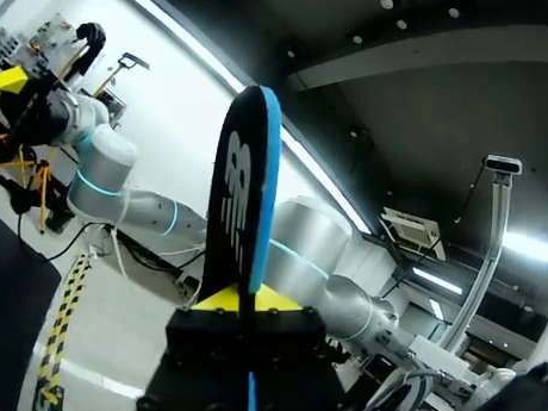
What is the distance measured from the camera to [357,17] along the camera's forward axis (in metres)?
1.76

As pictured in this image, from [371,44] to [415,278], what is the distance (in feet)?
14.93

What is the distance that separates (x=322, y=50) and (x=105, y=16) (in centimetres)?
281.1

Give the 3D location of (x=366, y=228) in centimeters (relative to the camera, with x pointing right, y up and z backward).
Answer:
(167.8, -41.5, -433.6)

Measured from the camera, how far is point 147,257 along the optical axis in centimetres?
297.2

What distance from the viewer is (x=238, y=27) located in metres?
2.53

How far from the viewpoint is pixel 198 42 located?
2311 mm

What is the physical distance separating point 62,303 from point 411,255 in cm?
502.7

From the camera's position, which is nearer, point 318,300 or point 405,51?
point 318,300

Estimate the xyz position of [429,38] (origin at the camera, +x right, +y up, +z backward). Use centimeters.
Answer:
(116.4, 115.4, -124.2)

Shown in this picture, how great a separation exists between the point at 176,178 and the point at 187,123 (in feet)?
2.28

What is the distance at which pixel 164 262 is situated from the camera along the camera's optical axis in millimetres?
3150

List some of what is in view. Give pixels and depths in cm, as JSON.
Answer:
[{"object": "insole", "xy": [243, 193], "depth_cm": 11.1}]

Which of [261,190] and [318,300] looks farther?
[318,300]

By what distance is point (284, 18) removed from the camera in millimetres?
2317

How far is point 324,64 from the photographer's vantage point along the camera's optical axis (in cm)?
229.7

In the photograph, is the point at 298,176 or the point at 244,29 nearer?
the point at 244,29

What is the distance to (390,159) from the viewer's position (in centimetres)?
340.6
